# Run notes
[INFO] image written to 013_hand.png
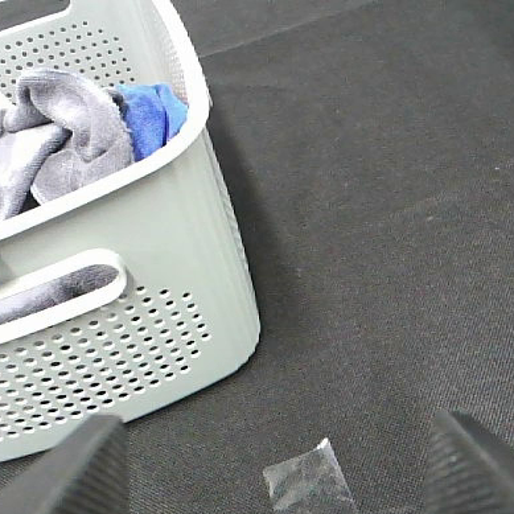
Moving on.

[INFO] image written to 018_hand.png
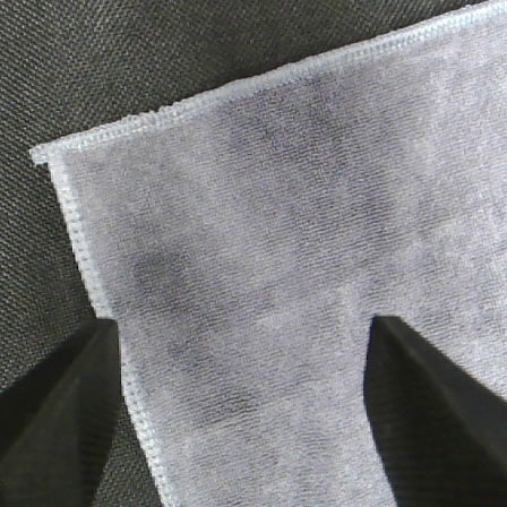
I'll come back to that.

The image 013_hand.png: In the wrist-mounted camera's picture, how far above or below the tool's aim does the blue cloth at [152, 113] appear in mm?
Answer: up by 19 mm
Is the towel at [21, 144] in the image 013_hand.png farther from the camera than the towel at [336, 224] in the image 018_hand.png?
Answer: yep
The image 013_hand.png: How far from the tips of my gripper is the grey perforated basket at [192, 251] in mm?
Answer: 239 mm
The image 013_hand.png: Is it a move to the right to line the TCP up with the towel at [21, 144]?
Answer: nope
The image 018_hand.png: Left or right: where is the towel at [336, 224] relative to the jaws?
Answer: right
